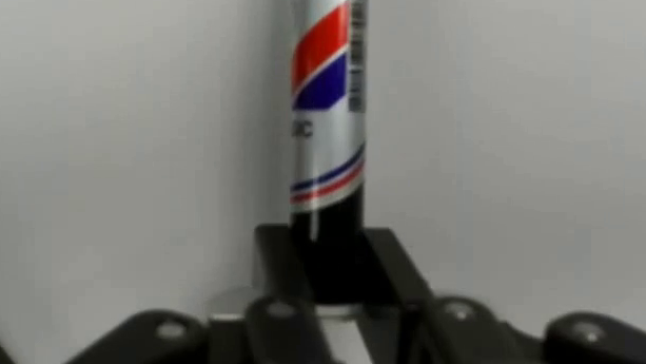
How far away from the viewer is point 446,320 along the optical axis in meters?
0.13

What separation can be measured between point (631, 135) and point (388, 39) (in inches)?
2.49

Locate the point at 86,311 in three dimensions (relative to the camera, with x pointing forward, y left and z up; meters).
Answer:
(0.204, 0.064, -0.036)

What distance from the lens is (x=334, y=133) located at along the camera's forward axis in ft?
0.55

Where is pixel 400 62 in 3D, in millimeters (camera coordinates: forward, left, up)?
(192, -18, 29)

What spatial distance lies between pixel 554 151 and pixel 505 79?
2.2cm

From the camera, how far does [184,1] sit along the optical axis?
0.18 m

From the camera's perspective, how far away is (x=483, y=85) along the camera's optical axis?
19.6 cm

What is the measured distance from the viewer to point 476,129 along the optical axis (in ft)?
0.65

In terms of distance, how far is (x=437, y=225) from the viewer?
20.5 centimetres

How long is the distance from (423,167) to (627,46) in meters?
0.05

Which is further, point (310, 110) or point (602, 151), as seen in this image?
point (602, 151)

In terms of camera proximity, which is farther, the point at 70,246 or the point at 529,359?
the point at 70,246

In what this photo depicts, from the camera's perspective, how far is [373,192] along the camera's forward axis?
0.20 metres

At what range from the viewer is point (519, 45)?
0.19m

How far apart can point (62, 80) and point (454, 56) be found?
9.6cm

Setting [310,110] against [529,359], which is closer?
[529,359]

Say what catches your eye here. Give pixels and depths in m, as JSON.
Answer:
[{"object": "marker", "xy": [327, 38], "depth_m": 0.165}]
